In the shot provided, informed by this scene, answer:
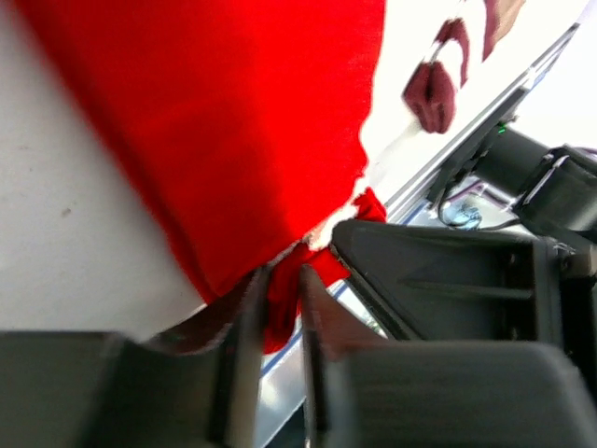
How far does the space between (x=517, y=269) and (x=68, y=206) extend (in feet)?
0.51

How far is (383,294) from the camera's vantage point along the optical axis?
0.484 ft

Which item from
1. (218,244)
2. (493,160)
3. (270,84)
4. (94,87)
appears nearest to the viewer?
(94,87)

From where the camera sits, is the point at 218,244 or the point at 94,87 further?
the point at 218,244

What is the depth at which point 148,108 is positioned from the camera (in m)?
0.07

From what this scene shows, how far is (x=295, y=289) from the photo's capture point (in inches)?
5.78

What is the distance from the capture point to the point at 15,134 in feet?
0.18

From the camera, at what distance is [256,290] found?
0.360ft

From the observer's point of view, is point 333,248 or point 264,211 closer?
point 264,211

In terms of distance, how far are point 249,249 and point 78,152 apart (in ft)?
0.22

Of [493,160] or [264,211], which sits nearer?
[264,211]

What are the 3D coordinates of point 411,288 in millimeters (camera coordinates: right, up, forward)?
(47, -25, 149)

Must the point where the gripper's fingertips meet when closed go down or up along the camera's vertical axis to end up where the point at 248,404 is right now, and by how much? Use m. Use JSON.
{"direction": "down", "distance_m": 0.026}

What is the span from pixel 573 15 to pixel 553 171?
23.7 cm

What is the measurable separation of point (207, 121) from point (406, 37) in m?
0.10

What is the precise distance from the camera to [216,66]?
7.3 cm

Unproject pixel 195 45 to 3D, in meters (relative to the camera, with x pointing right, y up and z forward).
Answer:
(-0.019, 0.034, 0.068)

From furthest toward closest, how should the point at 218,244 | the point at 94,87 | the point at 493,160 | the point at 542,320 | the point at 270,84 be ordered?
the point at 493,160
the point at 542,320
the point at 218,244
the point at 270,84
the point at 94,87

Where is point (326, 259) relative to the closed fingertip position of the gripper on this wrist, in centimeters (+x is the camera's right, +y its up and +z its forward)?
(1.8, 0.4, 0.7)

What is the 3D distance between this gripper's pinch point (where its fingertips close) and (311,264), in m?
0.01

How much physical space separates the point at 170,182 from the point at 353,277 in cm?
10.0

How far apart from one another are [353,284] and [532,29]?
0.29m

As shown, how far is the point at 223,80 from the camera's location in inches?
2.96

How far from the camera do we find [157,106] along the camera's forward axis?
2.79 inches

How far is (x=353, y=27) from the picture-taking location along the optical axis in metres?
0.10

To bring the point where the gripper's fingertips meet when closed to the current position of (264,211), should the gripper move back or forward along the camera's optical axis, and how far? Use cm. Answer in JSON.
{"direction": "back", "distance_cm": 3.5}

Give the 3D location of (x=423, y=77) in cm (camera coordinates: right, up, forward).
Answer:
(5.6, 6.6, 16.1)
